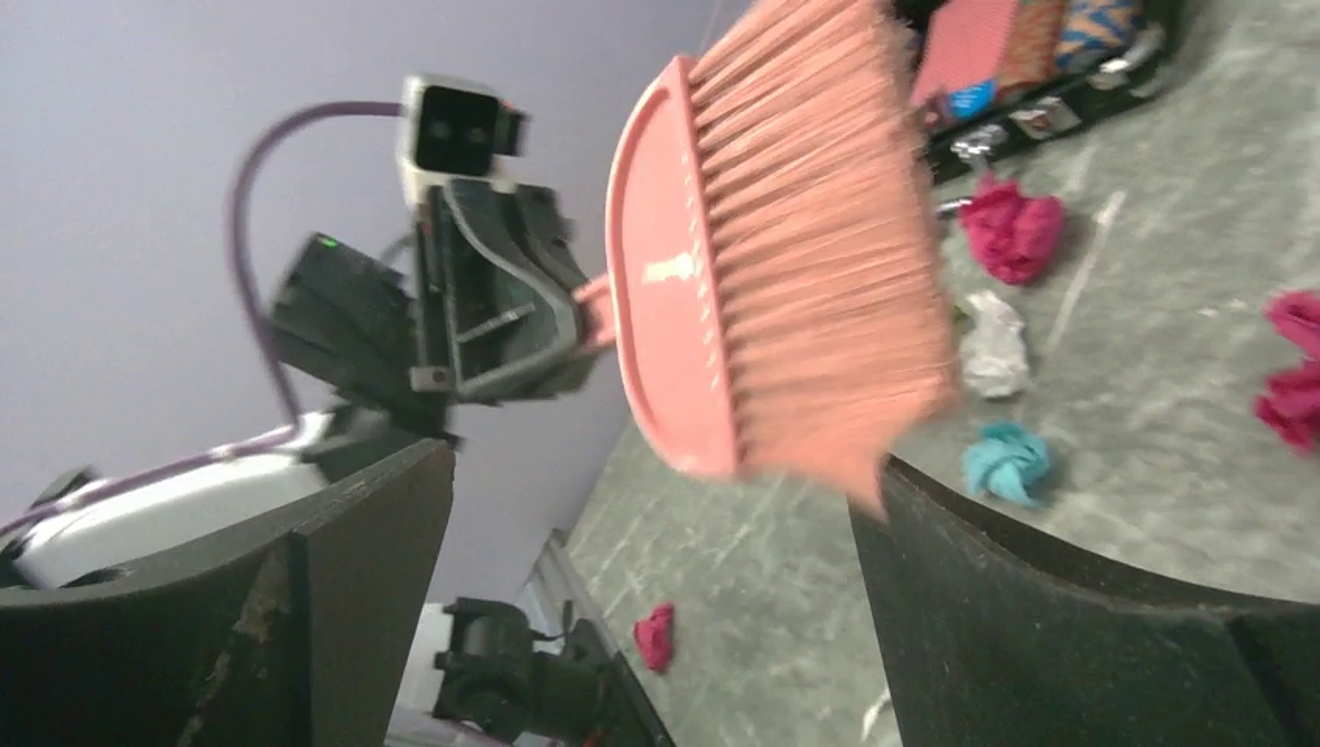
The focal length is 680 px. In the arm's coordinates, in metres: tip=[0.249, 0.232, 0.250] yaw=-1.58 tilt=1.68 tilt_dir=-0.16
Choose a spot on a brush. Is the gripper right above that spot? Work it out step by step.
Brush: at (768, 304)
Where the gripper would land: (1207, 731)
Gap right in the picture ≈ 0.029 m (measured in the arm's xy plane; from this camera angle, the point appears left of the landing spot)
Gap up in the picture ≈ 0.040 m
Picture right, in the arm's axes = (cos(yaw), sin(yaw)) = (cos(-1.58), sin(-1.58)) = (-0.009, -1.000)
Picture up, in the arm's axes = (-sin(yaw), cos(yaw)) = (1.000, -0.009)
Move = gap right × picture right + gap up × picture up = 0.029 × (-0.009, -1.000) + 0.040 × (1.000, -0.009) = (0.040, -0.029) m
New position = tip + move = (0.249, 0.232) + (0.040, -0.029) = (0.289, 0.203) m
Length of the move = √(0.040² + (-0.029)²) = 0.049 m
Lined up (within 0.02 m)? 0.049 ≥ 0.02, so no
